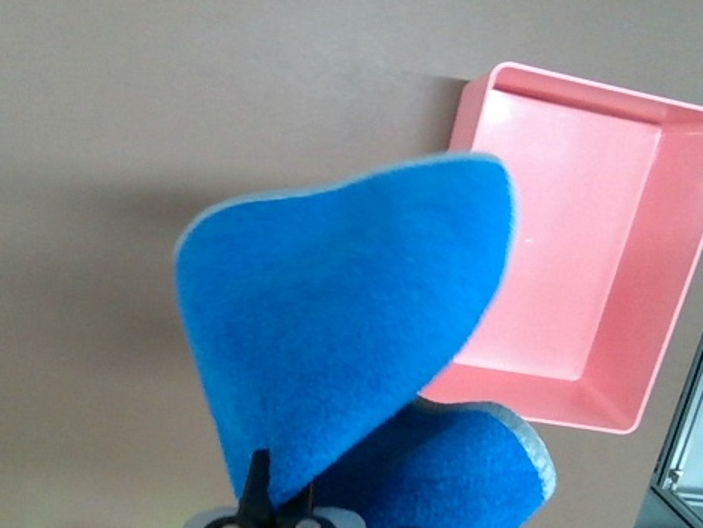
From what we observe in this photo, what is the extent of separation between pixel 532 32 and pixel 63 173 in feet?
1.605

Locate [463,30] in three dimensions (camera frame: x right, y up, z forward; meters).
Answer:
(0.111, 0.231, 0.579)

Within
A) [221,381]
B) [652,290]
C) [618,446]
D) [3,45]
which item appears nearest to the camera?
[221,381]

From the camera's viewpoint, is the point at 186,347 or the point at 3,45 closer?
the point at 3,45

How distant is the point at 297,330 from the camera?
157 millimetres

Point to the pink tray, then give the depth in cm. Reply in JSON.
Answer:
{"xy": [589, 234], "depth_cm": 64.9}

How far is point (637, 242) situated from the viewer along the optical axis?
2.104ft

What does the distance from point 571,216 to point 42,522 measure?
0.700 meters

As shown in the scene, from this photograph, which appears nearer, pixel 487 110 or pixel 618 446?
pixel 487 110

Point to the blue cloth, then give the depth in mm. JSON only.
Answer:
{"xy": [350, 296], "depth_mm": 160}

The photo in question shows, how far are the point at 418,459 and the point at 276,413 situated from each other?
0.045 metres

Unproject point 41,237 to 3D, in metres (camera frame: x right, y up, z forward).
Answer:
(-0.318, 0.027, 0.576)

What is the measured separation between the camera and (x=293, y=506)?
5.07 inches

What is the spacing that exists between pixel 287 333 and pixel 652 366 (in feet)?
1.792

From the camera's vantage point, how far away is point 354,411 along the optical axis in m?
0.145

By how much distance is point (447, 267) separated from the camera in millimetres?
169

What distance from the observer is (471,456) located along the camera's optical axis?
16.4 cm

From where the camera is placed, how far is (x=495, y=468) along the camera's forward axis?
16.3 cm

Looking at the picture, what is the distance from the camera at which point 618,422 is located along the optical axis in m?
0.613
